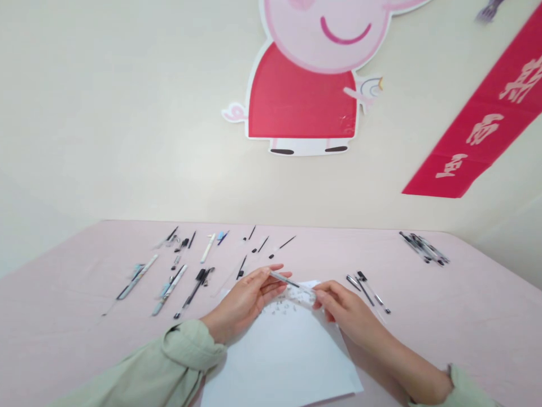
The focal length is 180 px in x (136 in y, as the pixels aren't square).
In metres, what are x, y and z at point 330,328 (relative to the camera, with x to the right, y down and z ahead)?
(0.104, 0.289, 0.293)

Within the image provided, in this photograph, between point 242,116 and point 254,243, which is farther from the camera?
point 254,243

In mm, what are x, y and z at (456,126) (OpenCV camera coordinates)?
(445, -245, 379)

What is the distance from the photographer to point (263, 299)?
13.10 inches

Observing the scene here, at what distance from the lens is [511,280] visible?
0.419m

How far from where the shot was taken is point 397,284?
1.252 ft

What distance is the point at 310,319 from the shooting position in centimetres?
31.3

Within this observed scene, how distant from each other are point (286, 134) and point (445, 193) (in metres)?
0.554

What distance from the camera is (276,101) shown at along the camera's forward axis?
0.349m

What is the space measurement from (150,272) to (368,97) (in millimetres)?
659

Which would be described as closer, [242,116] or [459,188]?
[242,116]

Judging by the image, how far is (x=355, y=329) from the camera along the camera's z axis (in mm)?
240

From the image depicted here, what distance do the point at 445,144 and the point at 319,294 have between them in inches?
21.94

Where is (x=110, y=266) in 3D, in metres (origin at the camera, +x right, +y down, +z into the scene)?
(-0.338, 0.179, 0.422)

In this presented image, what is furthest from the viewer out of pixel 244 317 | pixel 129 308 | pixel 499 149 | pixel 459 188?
pixel 459 188

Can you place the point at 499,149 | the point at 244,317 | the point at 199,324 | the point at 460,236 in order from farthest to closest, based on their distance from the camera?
the point at 460,236, the point at 499,149, the point at 244,317, the point at 199,324

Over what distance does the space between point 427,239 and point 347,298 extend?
1.688ft

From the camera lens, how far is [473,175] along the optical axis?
0.463 m

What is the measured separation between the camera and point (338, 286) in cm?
30.6

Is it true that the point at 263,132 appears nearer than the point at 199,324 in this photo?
No

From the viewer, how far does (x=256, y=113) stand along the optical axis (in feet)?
1.208

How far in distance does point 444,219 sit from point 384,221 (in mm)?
228

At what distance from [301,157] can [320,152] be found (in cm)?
4.9
